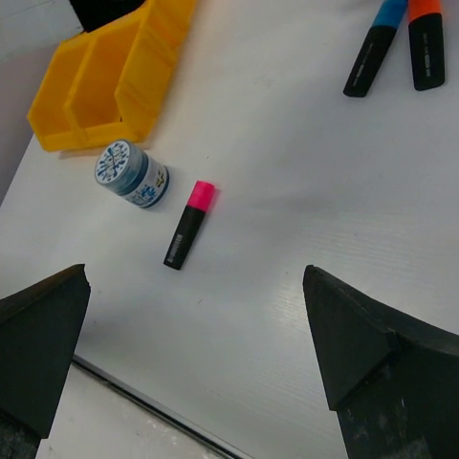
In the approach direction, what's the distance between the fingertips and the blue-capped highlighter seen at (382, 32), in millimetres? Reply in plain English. The approach-axis offset between the TCP and the blue-capped highlighter seen at (382, 32) is 301 millimeters.
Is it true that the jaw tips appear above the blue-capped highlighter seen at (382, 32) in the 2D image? No.
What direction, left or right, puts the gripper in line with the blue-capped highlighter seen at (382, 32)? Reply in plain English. Aligning the TCP with the blue-capped highlighter seen at (382, 32) requires a shift to the right.
